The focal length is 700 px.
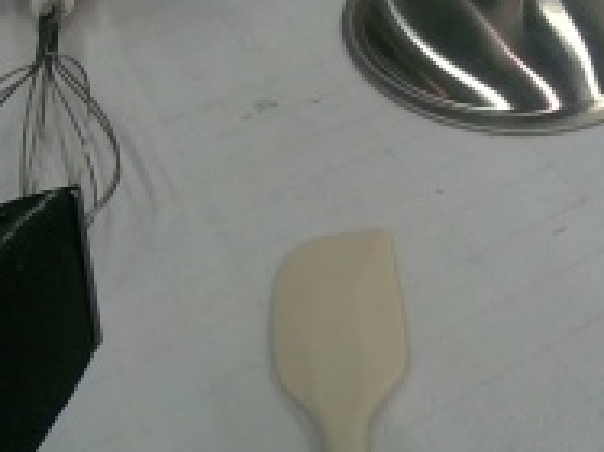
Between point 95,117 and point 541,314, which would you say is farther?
point 95,117

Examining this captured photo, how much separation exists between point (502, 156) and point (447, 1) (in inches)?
3.65

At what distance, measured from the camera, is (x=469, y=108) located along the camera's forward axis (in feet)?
0.890

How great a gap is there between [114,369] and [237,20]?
0.177 m

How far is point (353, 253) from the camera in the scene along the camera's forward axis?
0.240 meters

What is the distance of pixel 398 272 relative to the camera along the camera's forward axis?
0.768 feet

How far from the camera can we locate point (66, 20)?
34.0 centimetres

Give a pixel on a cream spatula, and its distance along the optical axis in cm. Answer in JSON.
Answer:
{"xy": [337, 314], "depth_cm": 22.6}

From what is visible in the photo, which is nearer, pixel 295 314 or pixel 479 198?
pixel 295 314

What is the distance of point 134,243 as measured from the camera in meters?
0.254

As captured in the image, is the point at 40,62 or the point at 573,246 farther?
the point at 40,62

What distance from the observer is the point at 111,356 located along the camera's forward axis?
227mm

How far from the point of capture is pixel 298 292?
0.233 meters

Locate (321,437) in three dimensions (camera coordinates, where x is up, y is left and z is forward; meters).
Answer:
(-0.060, -0.006, 0.203)

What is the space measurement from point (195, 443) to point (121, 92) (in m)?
0.162

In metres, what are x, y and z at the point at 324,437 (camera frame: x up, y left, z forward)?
(-0.060, -0.007, 0.203)

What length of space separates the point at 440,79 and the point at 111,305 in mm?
154

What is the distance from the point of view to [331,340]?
22.0 centimetres
